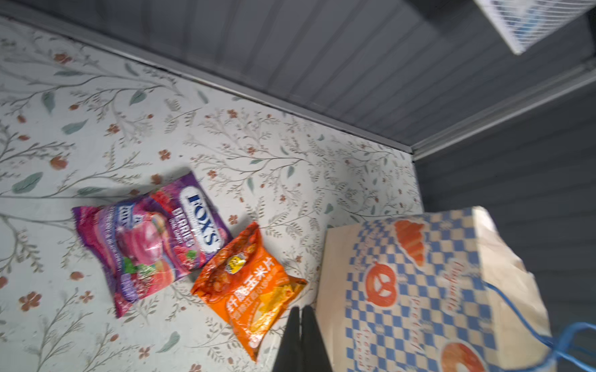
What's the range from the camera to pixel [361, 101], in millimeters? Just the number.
582
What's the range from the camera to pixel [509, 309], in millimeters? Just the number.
207
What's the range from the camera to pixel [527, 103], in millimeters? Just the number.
584
